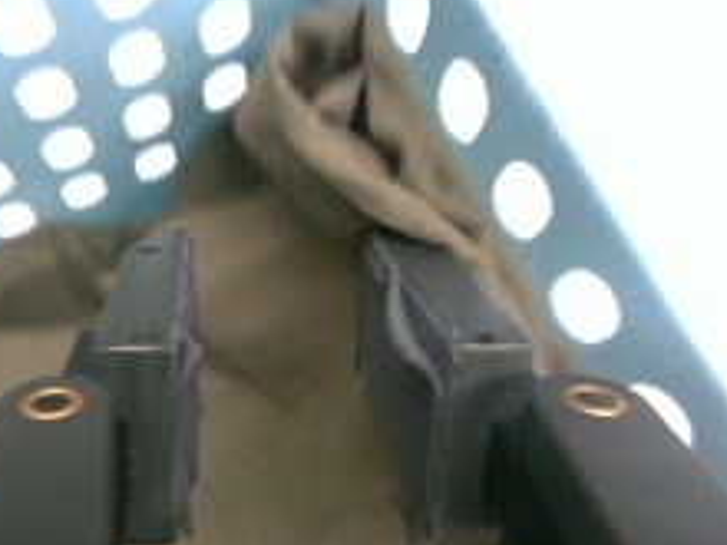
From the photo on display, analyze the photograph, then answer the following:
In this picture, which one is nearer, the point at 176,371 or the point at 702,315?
the point at 176,371

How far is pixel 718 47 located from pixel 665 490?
17.7 centimetres

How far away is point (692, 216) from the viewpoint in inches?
7.58

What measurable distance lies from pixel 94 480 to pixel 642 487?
0.048m

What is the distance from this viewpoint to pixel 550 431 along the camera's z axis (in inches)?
2.89

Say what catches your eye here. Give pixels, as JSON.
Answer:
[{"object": "cloth", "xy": [272, 483]}]

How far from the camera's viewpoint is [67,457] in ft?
0.201

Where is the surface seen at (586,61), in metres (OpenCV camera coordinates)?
(0.056, -0.054, 0.201)

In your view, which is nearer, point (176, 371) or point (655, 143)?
point (176, 371)

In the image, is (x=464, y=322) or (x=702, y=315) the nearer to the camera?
(x=464, y=322)

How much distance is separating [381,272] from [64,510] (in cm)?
6.1

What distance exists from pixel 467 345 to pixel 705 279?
0.126 meters

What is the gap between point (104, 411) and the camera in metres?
0.068

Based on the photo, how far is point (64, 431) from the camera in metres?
0.065

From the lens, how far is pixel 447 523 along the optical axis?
3.33 inches

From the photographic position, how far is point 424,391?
0.086 meters

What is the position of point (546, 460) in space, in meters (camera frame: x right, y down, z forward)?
(0.017, 0.018, 0.071)

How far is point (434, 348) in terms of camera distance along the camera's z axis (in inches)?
3.38
